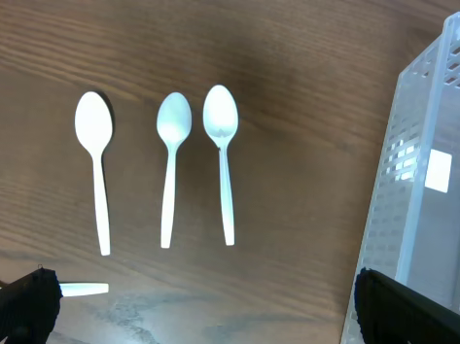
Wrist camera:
To tow the white spoon @ [94, 121] toward the nearer side edge of the picture, do you pull it left? -> Yes
Would pulling the white spoon @ [94, 121] to the left bring it closer to the centre of the photo? -> No
